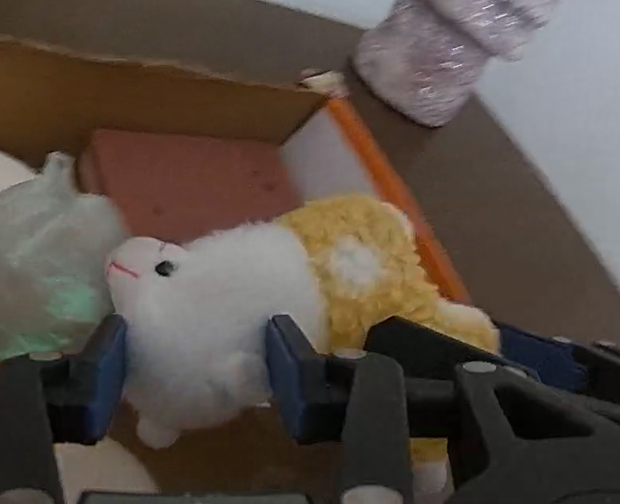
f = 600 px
Identify whichever of the spot at pixel x=224, y=462 and the spot at pixel x=546, y=432 lies farther from the camera.
Answer:
the spot at pixel x=224, y=462
What is the distance between the camera and the spot at pixel x=357, y=390? Answer in centimeters.
Answer:
approx. 9.4cm
What's the camera's distance to the spot at pixel x=335, y=228? Answer in centimeters.
Answer:
approx. 19.4cm
Estimate the camera's range to the spot at pixel x=19, y=118. Answer in centimeters.
Answer:
approx. 21.4cm
Estimate the true distance between the spot at pixel x=19, y=118 and the spot at pixel x=64, y=129. Answer in centimeters.
Answer:
approx. 2.1cm
For the spot at pixel x=64, y=129 and the spot at pixel x=389, y=277, whose distance to the camera is larger?
Answer:
the spot at pixel x=64, y=129
